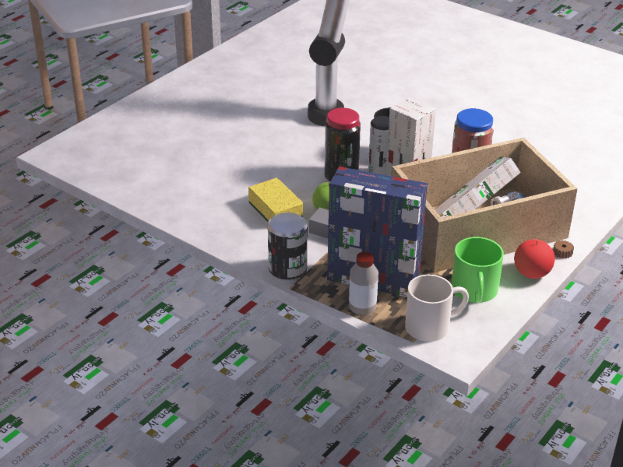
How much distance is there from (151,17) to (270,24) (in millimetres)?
613

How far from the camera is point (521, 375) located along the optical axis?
9.128 ft

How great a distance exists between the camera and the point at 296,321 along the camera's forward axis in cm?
293.8

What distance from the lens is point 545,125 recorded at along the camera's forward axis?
2.53m

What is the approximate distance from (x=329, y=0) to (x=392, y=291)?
2.273 feet

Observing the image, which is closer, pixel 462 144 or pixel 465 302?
pixel 465 302

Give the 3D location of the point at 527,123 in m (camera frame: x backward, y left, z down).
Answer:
(-2.537, -0.500, -0.255)

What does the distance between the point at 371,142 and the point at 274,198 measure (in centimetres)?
24.5

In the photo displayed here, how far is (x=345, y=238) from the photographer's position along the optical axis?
2.00 m

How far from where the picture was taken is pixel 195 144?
245.2 cm

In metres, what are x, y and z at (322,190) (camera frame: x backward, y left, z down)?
(-2.209, -0.023, -0.087)

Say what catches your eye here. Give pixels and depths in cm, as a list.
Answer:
- bolt (505,198): 214.9 cm
- gear (563,249): 212.9 cm

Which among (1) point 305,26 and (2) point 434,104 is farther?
(1) point 305,26

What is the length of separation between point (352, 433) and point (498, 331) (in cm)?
76.1

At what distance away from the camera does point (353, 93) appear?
2.64 m

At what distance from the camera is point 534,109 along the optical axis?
2588 millimetres

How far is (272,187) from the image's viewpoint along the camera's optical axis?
2.25m

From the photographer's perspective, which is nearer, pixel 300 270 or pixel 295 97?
pixel 300 270
